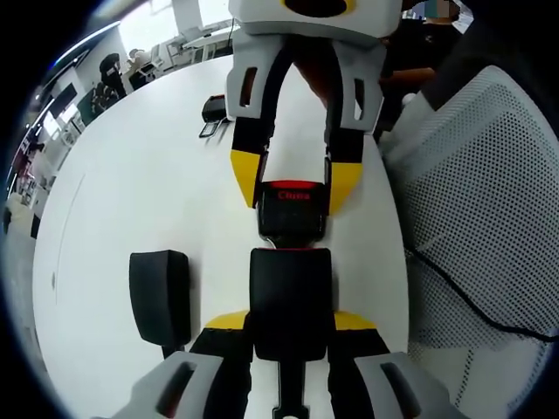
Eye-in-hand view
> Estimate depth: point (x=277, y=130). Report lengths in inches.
7.6 inches
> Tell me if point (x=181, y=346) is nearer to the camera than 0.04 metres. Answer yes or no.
no
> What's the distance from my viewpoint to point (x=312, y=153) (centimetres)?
17.9 centimetres
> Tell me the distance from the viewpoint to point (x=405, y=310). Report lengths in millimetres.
117 millimetres
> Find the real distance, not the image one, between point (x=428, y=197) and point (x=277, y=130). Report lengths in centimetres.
17.5 centimetres
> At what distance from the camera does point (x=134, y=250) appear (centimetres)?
14.2 centimetres
